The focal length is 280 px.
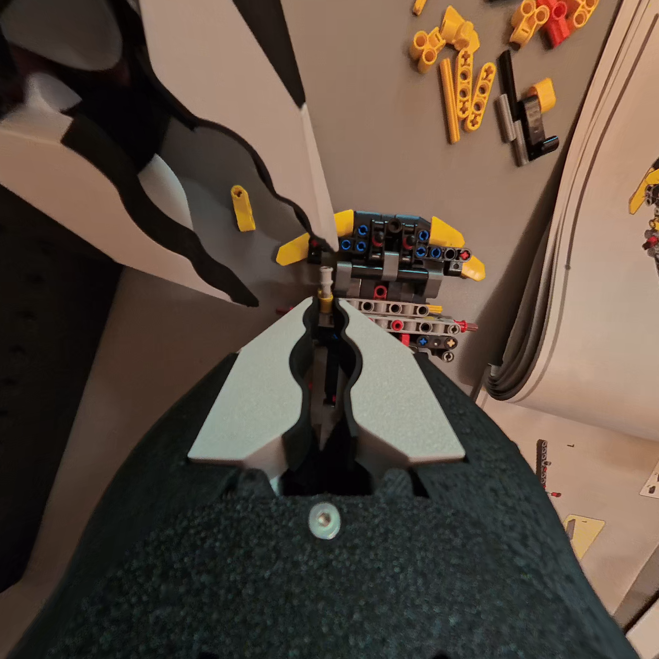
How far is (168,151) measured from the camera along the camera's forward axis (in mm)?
153

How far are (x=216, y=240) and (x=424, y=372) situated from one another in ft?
0.462

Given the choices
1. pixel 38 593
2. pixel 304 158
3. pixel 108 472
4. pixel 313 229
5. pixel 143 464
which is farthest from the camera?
pixel 38 593

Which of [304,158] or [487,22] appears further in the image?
[487,22]

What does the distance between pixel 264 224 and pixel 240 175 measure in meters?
0.029

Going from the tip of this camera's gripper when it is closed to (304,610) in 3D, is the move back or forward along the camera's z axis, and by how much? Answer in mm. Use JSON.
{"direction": "back", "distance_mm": 112}

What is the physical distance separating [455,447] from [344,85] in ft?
0.596

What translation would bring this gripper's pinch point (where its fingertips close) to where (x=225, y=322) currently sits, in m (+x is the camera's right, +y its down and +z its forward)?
(-0.065, 0.011, 0.023)

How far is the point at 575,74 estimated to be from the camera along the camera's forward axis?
151 millimetres

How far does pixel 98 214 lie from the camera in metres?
0.087

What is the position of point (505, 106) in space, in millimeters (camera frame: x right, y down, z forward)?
(95, -121, 150)

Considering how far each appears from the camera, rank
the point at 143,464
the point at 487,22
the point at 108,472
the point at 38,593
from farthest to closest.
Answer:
the point at 38,593
the point at 108,472
the point at 487,22
the point at 143,464

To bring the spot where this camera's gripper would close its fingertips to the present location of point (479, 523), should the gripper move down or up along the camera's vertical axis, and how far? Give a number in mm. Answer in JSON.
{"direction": "down", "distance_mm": 50}

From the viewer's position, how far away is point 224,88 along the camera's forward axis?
74 mm

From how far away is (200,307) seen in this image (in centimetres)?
17.3

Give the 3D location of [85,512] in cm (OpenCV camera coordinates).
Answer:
(-17.8, 13.4, 20.2)

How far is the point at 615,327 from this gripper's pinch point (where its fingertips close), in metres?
0.161

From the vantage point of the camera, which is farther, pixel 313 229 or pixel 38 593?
pixel 38 593

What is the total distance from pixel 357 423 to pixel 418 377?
0.088 feet

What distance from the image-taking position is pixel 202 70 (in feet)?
0.229

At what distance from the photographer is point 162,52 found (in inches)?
2.56

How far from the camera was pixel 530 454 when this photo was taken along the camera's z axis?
19.9 centimetres

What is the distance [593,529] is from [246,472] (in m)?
0.301

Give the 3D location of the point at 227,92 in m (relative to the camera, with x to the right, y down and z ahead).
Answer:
(-0.028, -0.064, 0.075)

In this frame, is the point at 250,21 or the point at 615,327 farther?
the point at 615,327

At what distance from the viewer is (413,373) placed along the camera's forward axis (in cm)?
8.7

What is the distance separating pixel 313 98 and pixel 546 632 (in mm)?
205
